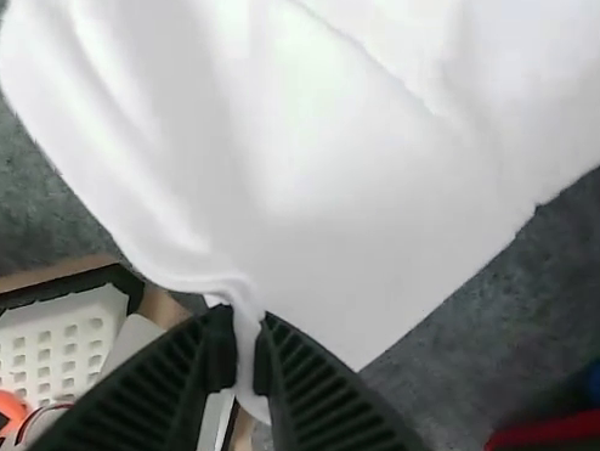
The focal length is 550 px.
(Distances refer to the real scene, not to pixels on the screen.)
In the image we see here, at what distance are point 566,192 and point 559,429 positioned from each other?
0.093 meters

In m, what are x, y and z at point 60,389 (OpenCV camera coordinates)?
(-0.095, 0.065, 0.213)

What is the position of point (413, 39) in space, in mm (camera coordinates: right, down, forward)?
(32, -52, 155)

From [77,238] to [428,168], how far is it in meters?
0.127

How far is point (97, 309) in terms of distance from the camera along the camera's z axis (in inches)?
7.81

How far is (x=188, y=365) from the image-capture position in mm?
106

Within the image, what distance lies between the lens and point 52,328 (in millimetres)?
200

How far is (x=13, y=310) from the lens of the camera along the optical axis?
0.211 meters

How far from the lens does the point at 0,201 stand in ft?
0.636

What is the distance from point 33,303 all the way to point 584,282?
8.17 inches

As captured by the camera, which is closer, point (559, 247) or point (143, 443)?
point (143, 443)

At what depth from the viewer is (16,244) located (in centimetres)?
20.2

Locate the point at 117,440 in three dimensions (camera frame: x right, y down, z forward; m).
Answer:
(-0.029, 0.034, 0.085)

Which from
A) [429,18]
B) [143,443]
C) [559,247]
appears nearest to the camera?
[143,443]

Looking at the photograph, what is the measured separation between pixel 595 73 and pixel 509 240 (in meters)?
0.058

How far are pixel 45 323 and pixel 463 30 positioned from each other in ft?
0.565

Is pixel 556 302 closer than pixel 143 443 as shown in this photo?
No

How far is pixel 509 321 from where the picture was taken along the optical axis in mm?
212

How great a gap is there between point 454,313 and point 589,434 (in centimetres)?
6.1

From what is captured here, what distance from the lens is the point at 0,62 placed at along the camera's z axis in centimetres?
16.5

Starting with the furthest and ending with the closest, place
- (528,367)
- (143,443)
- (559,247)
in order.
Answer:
(528,367), (559,247), (143,443)

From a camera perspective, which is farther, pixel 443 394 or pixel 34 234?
pixel 443 394

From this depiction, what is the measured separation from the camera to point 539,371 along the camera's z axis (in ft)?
0.734
